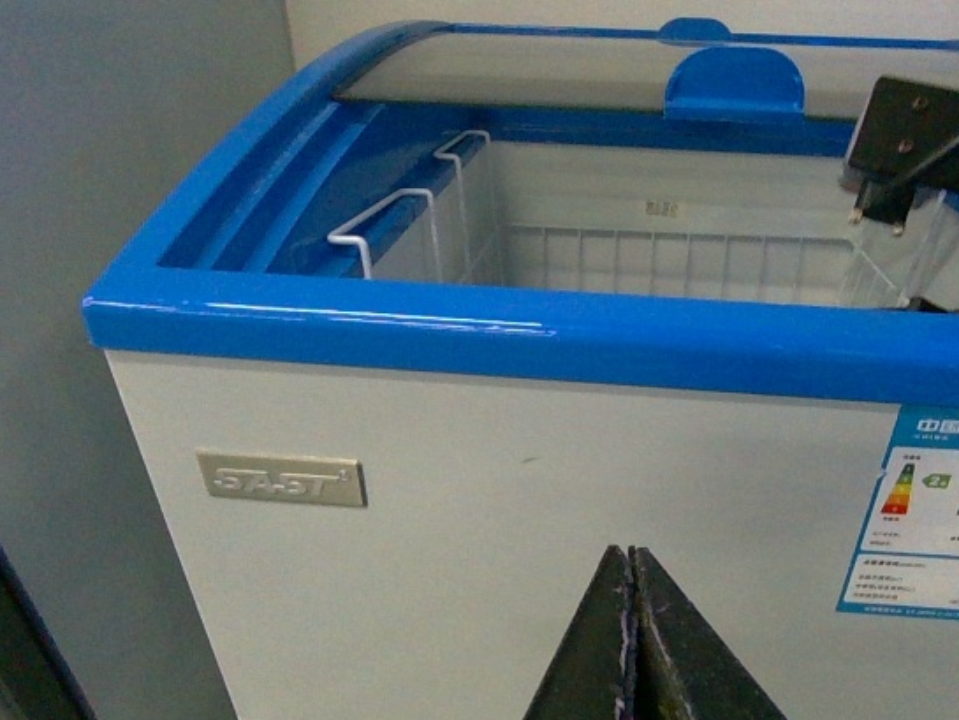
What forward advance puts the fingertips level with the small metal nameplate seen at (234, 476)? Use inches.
The small metal nameplate seen at (234, 476): 6.3 in.
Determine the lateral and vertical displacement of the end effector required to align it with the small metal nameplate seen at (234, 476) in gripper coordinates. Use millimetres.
Move the gripper 142 mm left and 92 mm down.
